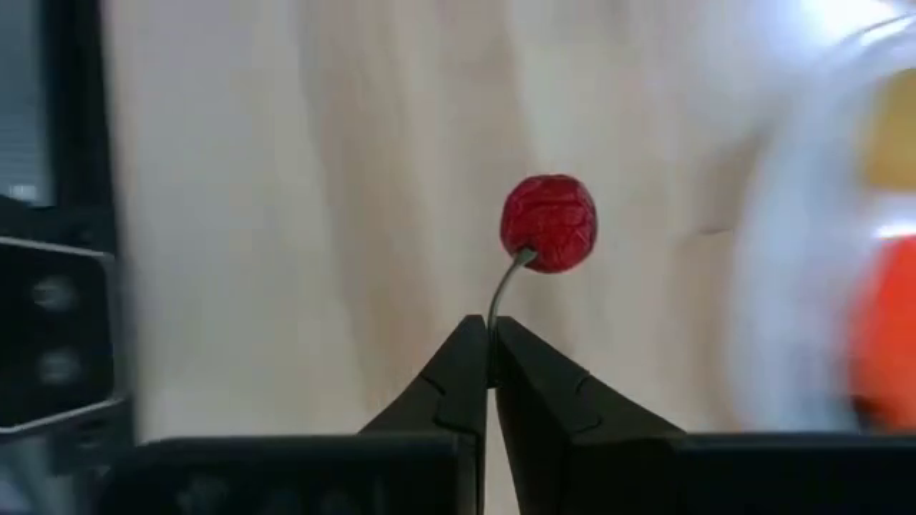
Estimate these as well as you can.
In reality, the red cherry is 24 millimetres wide.
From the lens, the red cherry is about 115 millimetres away.
